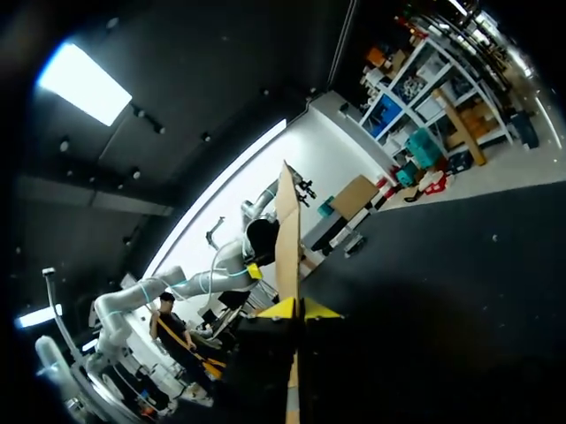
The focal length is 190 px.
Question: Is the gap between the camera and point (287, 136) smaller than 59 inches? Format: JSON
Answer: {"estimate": false}

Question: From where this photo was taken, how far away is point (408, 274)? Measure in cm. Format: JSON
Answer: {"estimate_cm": 28.8}

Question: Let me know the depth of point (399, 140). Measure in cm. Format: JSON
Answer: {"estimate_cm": 240.6}

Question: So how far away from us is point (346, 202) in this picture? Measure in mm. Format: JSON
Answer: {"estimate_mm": 1367}

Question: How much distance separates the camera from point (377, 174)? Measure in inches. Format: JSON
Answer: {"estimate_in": 131.7}

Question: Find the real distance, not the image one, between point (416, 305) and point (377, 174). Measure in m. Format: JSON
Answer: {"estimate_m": 3.640}

